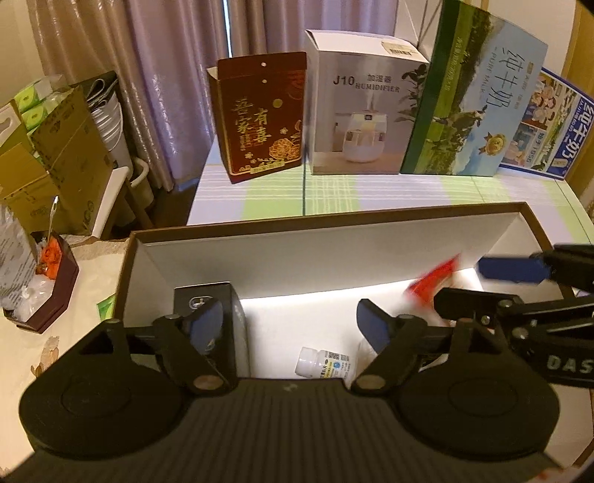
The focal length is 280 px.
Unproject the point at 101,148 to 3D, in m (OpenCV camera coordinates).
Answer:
(-0.748, -0.346, 0.870)

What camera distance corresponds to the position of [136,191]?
1153 millimetres

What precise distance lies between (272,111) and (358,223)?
0.20 meters

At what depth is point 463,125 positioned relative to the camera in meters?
0.31

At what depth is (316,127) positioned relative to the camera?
1.049 feet

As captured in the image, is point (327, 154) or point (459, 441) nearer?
point (459, 441)

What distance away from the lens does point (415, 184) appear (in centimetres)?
37.2

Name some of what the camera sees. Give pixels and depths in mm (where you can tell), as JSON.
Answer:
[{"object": "white humidifier box", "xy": [364, 108], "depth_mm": 297}, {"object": "black carton", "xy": [207, 294]}, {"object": "blurred red packet", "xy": [431, 281]}, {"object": "white pill bottle", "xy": [322, 366], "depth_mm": 204}, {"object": "small brown tray", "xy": [48, 286]}, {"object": "dark red carton", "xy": [260, 119], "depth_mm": 309}]

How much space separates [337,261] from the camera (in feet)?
0.73

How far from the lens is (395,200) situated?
1.159 ft

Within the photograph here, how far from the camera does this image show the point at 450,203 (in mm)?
351

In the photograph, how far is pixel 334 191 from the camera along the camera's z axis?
0.36m

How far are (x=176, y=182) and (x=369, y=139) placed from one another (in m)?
1.39

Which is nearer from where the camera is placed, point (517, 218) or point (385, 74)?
point (517, 218)

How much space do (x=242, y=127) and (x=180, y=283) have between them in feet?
0.64

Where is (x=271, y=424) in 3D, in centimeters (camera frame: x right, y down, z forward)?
(-0.4, 3.8, 4.6)

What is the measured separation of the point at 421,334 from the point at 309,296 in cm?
18.8

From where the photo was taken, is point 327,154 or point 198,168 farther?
point 198,168
